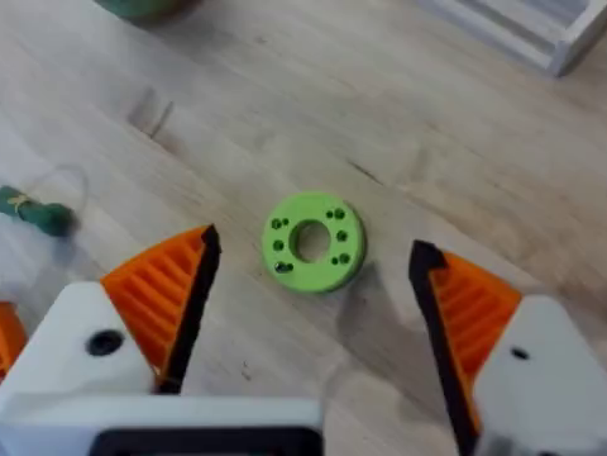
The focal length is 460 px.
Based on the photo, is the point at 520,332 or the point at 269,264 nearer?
the point at 520,332

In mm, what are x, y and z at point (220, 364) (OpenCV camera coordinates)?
(-75, 124, 424)

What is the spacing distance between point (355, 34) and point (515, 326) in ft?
1.135

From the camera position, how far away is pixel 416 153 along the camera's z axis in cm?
39.8

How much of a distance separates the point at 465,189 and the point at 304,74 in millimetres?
187

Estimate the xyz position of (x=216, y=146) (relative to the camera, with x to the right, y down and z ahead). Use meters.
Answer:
(-0.086, -0.081, 0.459)

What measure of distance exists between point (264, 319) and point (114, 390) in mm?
289

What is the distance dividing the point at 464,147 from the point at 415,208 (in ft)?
0.214

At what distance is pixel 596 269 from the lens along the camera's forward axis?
34.5cm

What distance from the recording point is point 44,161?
0.523 metres

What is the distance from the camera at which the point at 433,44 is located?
409mm

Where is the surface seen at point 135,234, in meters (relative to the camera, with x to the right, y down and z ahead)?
(-0.170, 0.007, 0.472)

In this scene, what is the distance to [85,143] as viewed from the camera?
20.04 inches

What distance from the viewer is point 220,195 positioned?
17.69 inches

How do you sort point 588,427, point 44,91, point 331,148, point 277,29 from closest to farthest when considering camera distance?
point 588,427
point 331,148
point 277,29
point 44,91

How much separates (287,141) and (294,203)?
68mm

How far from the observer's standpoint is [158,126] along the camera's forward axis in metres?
0.483

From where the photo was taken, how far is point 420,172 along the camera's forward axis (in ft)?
1.295

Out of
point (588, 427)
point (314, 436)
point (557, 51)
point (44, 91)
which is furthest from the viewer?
point (44, 91)

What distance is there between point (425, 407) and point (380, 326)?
0.071 metres

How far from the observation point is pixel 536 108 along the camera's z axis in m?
0.374

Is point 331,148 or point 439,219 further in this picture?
point 331,148

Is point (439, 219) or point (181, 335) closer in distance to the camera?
point (181, 335)
